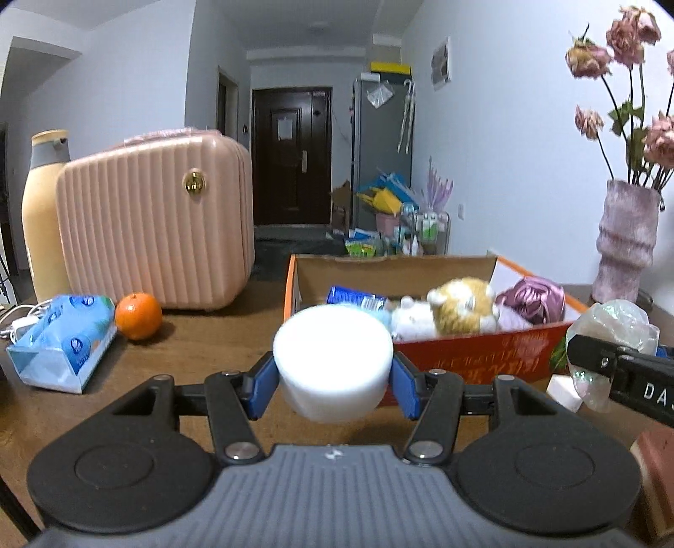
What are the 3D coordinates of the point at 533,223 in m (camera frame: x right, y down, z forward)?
(0.772, -0.227, 1.041)

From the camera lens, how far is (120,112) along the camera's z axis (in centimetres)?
203.7

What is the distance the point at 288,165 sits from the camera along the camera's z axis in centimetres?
445.9

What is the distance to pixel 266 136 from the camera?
427.3 centimetres

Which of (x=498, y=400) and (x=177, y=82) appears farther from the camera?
(x=177, y=82)

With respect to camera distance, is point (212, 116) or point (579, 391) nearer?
point (579, 391)

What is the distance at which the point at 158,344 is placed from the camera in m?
0.333

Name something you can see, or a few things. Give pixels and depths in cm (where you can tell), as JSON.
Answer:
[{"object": "yellow plush toy", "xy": [461, 306], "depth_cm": 23.7}, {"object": "pink ribbed case", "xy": [156, 228], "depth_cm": 35.4}, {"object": "white foam cylinder", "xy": [333, 361], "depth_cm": 13.4}, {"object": "white foam wedge", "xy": [563, 390], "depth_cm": 23.3}, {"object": "red cardboard box", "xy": [476, 358], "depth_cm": 24.6}, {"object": "cream bottle", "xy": [42, 211]}]

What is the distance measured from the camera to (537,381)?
27.3 centimetres

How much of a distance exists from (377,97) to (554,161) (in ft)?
7.125

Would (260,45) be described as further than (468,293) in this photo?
Yes

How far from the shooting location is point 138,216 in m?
0.346

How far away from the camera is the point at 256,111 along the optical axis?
13.512ft

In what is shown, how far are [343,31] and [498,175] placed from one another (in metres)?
3.197

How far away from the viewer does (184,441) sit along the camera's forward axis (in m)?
0.058

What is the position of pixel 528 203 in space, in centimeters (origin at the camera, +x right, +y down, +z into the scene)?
(77.5, -31.4, 107.3)

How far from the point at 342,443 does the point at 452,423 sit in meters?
0.176

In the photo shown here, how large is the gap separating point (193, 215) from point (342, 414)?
316 millimetres
